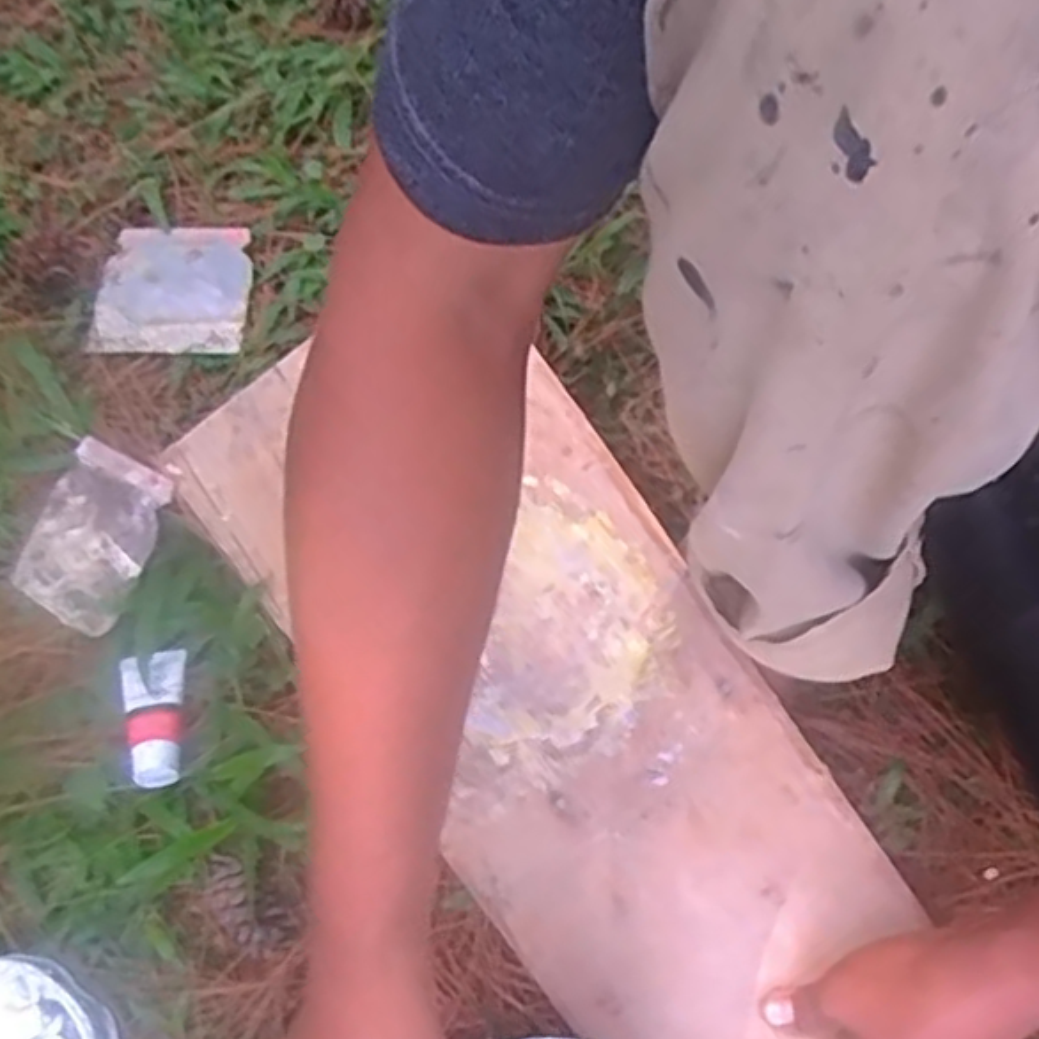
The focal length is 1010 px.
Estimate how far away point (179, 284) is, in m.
0.697
